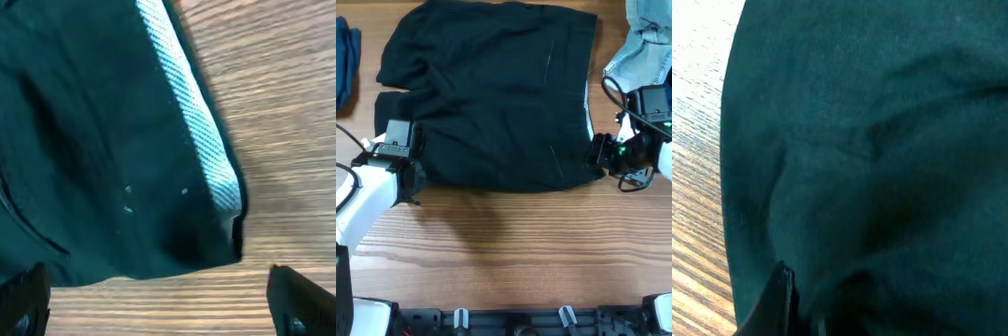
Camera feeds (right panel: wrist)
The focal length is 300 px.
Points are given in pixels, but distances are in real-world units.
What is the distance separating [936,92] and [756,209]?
7.4 centimetres

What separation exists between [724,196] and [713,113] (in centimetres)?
3.1

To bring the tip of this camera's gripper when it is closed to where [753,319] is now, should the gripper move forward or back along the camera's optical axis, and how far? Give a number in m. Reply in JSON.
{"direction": "back", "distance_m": 0.036}

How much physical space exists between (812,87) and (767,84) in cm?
1.6

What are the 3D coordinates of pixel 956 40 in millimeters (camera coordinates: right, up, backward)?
(37, 41, -101)

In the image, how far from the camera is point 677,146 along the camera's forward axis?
0.348ft

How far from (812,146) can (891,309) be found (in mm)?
68

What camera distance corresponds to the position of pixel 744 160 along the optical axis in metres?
0.105

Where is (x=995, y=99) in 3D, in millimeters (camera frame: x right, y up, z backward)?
(51, 23, -106)

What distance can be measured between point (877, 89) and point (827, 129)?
2.1cm

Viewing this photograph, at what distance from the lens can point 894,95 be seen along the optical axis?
0.342 ft

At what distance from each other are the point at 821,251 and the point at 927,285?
4.0 centimetres

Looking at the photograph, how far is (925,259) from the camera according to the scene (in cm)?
11.2

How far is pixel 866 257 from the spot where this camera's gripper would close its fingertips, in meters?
0.026

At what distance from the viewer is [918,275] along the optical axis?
0.112 m

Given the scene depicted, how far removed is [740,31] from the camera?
0.102 meters

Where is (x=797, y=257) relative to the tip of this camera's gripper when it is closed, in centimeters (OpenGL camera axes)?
(-0.4, 0.1, -1.4)

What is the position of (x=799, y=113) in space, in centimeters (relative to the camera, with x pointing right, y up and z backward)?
(-1.4, 1.9, -10.4)

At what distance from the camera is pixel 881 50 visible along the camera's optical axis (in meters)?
0.101

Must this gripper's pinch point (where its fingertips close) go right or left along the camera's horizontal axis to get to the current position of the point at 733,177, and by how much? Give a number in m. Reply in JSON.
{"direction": "left", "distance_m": 0.028}

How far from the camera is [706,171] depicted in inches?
4.27

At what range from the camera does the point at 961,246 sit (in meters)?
0.112
